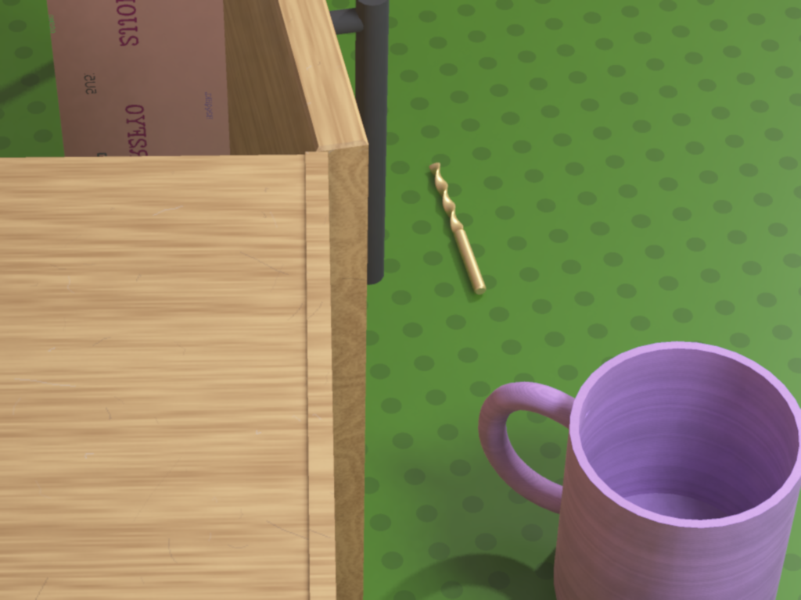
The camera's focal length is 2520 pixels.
Can you tell me whether the mug near (x=667, y=462) or pixel (x=35, y=26) is closer to the camera?
a. the mug near (x=667, y=462) b. pixel (x=35, y=26)
a. the mug near (x=667, y=462)
Is pixel (x=705, y=366) at less than 150 centimetres from the camera?
a. Yes b. No
a. Yes
What's the camera's distance to pixel (x=723, y=205)?
a. 102.4 centimetres b. 48.6 centimetres
a. 102.4 centimetres
How far is pixel (x=632, y=530) beyond pixel (x=107, y=591) as seen from the camera?
a. 11.7 centimetres b. 25.6 centimetres
b. 25.6 centimetres
I'd like the distance from the camera to pixel (x=57, y=146).
a. 104.0 centimetres b. 228.5 centimetres
a. 104.0 centimetres
Let me know the depth of pixel (x=753, y=501).
a. 89.5 centimetres b. 45.0 centimetres
a. 89.5 centimetres
what's the real distance pixel (x=35, y=26) to pixel (x=107, y=591)
a. 37.3 centimetres b. 56.5 centimetres c. 24.7 centimetres d. 16.3 centimetres
b. 56.5 centimetres
What's the straight distance from pixel (x=57, y=146) over to the mug near (x=667, y=462)?
a. 29.9 centimetres b. 43.0 centimetres c. 89.3 centimetres d. 62.0 centimetres
a. 29.9 centimetres
